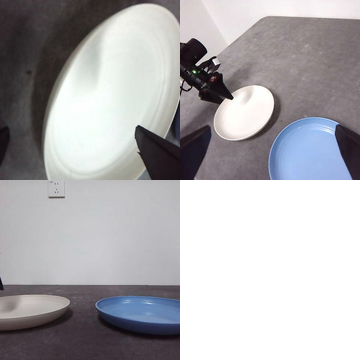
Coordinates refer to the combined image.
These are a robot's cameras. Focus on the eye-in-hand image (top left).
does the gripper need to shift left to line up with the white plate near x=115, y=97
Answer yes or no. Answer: no
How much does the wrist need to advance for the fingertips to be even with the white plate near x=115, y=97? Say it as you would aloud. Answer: six centimetres
